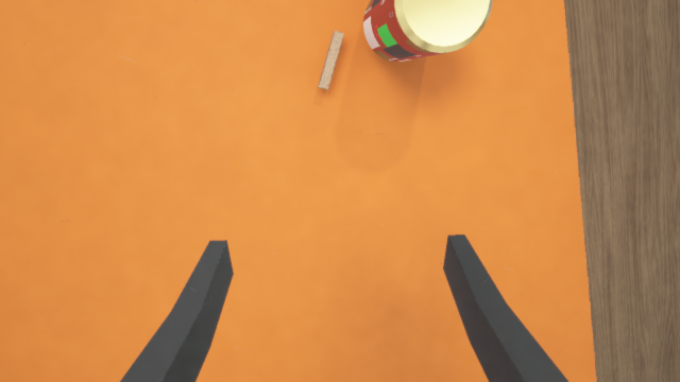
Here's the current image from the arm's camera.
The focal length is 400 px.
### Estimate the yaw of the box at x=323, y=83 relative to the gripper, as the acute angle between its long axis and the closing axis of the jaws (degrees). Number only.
72

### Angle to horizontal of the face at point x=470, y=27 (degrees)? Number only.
2

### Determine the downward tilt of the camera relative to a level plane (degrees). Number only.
73

